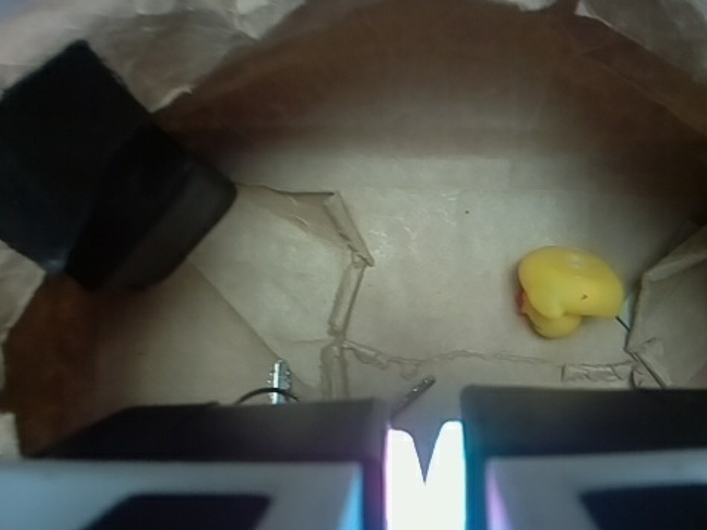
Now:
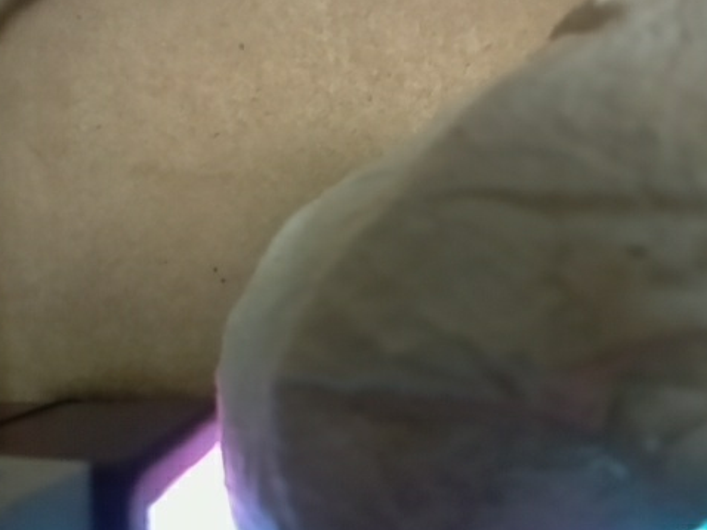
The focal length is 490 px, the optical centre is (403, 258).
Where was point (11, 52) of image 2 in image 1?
[398, 420]
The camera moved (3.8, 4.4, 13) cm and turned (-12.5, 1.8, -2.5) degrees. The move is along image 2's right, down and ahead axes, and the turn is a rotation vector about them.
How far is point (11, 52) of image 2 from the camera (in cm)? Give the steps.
Match in image 1: (398, 420)
Lens distortion: too large to triangulate
Depth ≈ 5.4 cm
